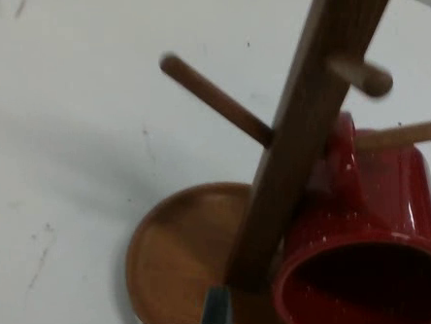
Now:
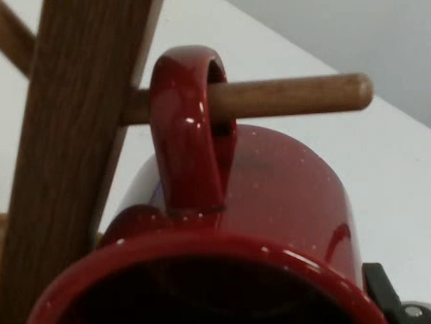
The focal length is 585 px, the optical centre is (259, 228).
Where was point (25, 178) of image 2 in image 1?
[263, 193]
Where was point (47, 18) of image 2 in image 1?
[283, 125]
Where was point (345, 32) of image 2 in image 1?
out of view
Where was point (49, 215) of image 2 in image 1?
[274, 209]
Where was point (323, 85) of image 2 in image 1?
[426, 130]
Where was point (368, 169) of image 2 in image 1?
[428, 84]
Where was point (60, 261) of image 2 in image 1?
[278, 229]
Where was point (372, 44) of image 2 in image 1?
out of view
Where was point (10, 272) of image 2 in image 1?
[247, 237]
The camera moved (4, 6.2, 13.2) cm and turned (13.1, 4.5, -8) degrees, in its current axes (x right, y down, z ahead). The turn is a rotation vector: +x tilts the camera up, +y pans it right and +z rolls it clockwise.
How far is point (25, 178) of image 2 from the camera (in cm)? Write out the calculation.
Same point in image 1: (263, 193)
Lens distortion: small
Without the rotation = (263, 193) rotated by (-13.1, -4.5, 8) degrees = (212, 325)
Parallax in x = 212 − 25 = 187 px
Pixels from centre = 212 − 259 = -47 px
Depth = (focal length × move right − pixels from centre × move ahead) ÷ parallax = (585 × 4 − (-47) × 13.2) ÷ 187 = (2340 − (-620.4)) ÷ 187 = 2960.4 ÷ 187 = 15.8 cm
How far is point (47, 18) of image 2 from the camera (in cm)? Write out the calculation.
Same point in image 1: (283, 125)
Lens distortion: small
Without the rotation = (283, 125) rotated by (-13.1, -4.5, 8) degrees = (242, 261)
Parallax in y = 261 − 18 = 243 px
Pixels from centre = 261 − 228 = 33 px
Depth = (focal length × move down − pixels from centre × move ahead) ÷ parallax = (585 × 6.2 − 33 × 13.2) ÷ 243 = (3627 − 435.6) ÷ 243 = 3191.4 ÷ 243 = 13.1 cm
